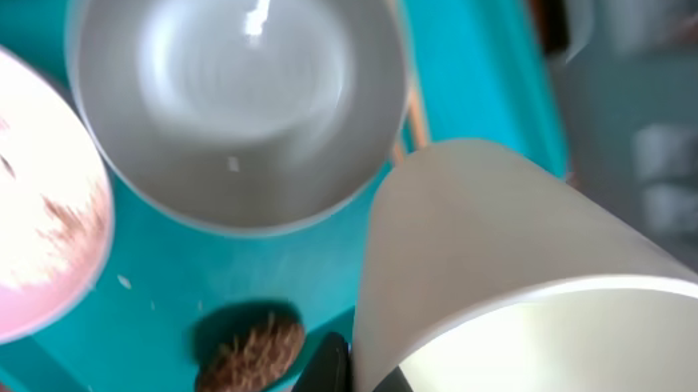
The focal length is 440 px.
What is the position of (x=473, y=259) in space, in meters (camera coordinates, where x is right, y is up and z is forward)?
(0.021, -0.011, 0.075)

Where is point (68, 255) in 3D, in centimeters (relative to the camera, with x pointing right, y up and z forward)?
(-12.0, -2.6, 18.6)

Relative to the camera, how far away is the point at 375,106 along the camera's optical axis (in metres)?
0.186

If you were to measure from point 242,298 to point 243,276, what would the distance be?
0.013 meters

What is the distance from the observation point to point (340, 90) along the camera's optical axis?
20.5 centimetres

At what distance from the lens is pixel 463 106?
22.7 centimetres

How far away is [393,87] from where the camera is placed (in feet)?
0.578

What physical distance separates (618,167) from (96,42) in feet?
0.775

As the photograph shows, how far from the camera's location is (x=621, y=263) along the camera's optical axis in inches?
2.57

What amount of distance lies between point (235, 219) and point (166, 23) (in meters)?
0.086

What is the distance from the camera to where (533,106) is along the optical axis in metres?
0.222

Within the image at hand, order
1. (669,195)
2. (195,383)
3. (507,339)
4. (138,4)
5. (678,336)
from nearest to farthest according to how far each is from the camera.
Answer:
(678,336) → (507,339) → (138,4) → (669,195) → (195,383)

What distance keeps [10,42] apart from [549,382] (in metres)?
0.234

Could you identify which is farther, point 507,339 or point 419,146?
point 419,146

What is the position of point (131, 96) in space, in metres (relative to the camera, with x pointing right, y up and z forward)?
(-0.087, 0.040, 0.174)

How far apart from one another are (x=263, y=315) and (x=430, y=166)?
156mm

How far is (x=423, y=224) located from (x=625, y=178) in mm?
173

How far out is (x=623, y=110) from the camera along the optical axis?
195mm

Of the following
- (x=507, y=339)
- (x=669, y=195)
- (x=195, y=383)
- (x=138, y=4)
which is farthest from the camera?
(x=195, y=383)

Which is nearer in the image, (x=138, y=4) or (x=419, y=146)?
(x=138, y=4)

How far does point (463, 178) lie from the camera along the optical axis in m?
0.109

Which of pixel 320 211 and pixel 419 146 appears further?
pixel 419 146

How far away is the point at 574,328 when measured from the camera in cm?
11.9
